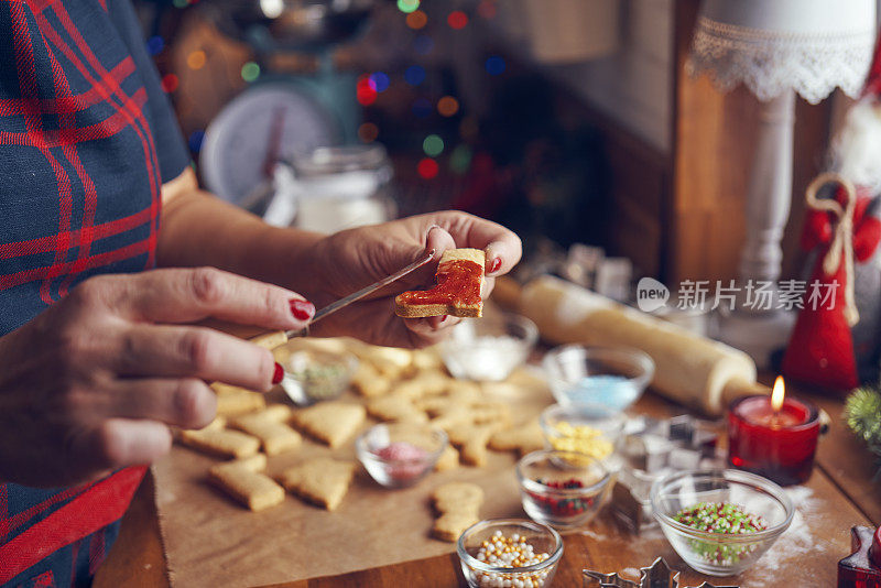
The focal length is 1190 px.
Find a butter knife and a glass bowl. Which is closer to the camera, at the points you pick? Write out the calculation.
Butter knife: at (360, 294), depth ≈ 66.2 cm
Glass bowl: at (720, 492), depth ≈ 74.0 cm
Compare the depths: 66.2 < 74.0
Closer to the camera: butter knife
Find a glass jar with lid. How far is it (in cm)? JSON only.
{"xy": [340, 187], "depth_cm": 119.0}
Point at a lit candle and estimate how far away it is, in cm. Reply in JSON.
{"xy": [773, 435], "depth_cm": 76.3}
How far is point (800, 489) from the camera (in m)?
0.767
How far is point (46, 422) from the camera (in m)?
0.582
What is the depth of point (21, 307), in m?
0.689
